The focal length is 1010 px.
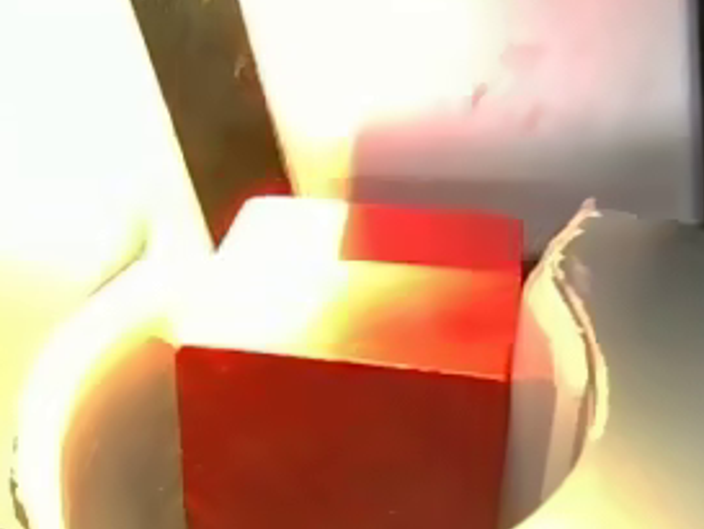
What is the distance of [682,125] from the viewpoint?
162 mm

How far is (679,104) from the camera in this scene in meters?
0.160

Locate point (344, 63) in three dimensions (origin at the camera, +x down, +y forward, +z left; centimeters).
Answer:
(-3.1, 15.9, 0.2)

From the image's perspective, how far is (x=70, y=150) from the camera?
0.559 ft

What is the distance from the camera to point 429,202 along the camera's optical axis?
0.172 m

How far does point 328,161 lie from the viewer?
0.553 ft

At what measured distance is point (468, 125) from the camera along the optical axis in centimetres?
16.4

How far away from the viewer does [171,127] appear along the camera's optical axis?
0.547 feet

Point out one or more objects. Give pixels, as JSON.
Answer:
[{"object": "red cube", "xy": [346, 445]}]

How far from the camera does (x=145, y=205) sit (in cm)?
17.6

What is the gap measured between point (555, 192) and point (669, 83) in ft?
0.075

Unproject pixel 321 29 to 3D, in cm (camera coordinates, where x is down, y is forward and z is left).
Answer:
(-3.6, 15.6, 0.5)

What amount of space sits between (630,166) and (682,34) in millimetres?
21
